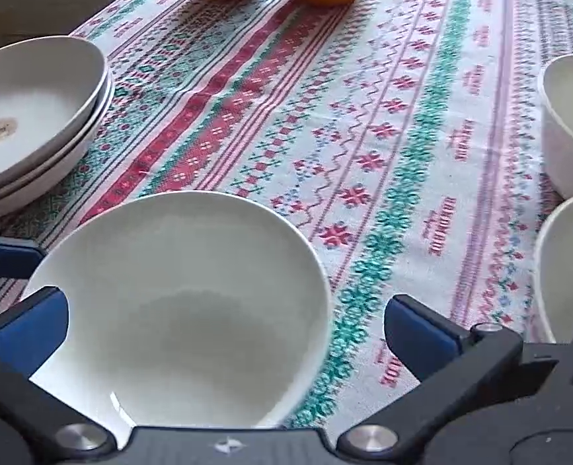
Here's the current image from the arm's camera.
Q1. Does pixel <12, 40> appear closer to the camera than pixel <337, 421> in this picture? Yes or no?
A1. no

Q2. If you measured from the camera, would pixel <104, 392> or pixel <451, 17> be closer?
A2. pixel <104, 392>

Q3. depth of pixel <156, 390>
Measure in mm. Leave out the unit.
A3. 168

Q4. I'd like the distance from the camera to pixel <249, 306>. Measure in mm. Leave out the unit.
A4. 176

